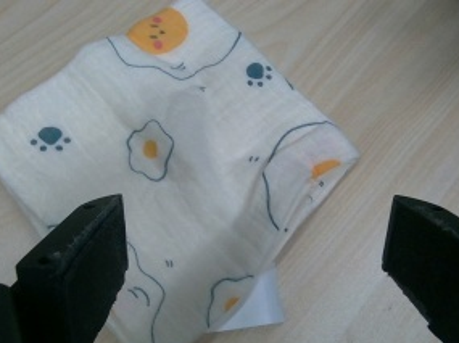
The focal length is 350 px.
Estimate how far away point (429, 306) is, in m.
0.08
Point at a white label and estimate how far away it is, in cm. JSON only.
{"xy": [255, 309], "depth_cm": 17.1}
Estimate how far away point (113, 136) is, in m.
0.18
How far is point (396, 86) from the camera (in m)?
0.22
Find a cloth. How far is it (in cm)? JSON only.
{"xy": [182, 161], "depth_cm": 17.3}
